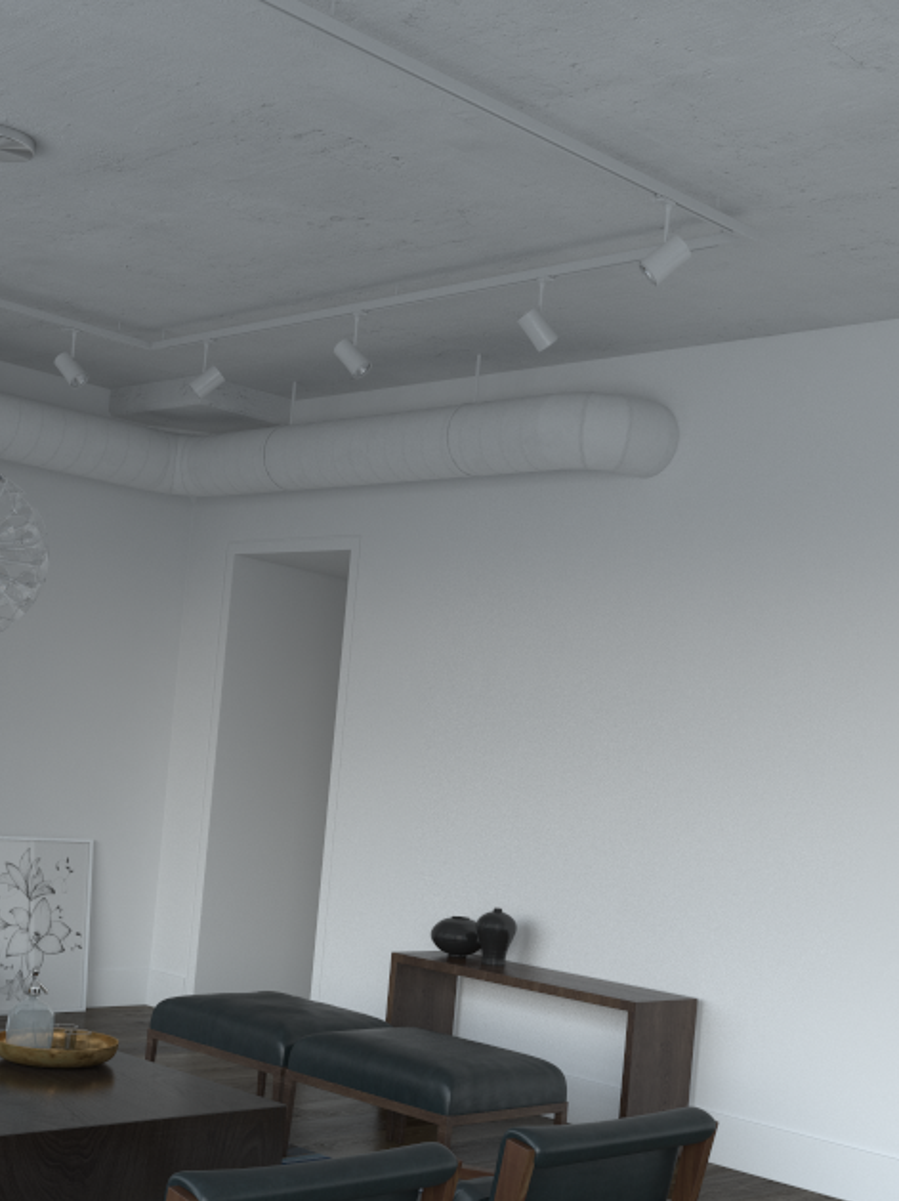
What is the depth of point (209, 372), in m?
7.144
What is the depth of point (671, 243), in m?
4.915
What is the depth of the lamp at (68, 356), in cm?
719.6
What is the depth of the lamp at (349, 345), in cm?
652.9
